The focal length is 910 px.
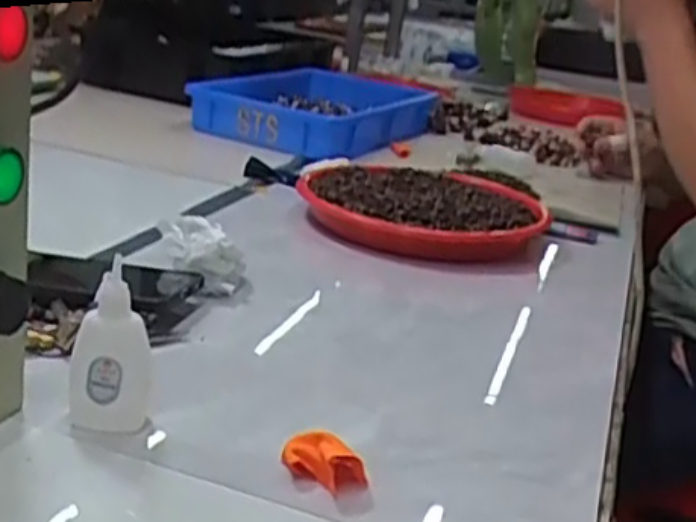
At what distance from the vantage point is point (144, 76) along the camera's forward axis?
149.1 centimetres

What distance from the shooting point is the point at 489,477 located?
50.7 centimetres

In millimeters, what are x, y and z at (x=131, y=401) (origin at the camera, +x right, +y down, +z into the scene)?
(-120, 78, 499)

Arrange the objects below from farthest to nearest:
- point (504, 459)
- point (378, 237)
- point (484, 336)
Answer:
point (378, 237)
point (484, 336)
point (504, 459)

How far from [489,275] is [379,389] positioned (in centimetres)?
28.9

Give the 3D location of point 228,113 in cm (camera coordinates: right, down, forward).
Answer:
(-17.0, -21.0, 128.5)

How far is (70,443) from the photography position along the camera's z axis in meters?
0.479

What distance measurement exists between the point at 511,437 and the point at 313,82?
1175 millimetres

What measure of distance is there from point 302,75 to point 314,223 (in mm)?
738

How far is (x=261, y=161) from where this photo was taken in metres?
1.126

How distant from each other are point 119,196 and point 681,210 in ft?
2.354

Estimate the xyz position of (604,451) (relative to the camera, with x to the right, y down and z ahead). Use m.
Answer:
(0.157, 0.117, 0.563)

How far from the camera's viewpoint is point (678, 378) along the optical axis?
1.106 m

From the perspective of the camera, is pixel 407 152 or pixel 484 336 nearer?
pixel 484 336

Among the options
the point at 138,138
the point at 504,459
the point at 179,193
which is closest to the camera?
the point at 504,459

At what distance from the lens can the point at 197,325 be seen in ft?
2.147

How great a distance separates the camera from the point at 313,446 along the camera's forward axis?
477 mm

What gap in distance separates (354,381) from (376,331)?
0.084 metres

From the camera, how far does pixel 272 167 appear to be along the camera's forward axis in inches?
45.03

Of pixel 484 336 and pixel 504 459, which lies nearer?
pixel 504 459

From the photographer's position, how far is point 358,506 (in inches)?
18.25

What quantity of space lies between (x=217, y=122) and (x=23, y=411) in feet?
2.881
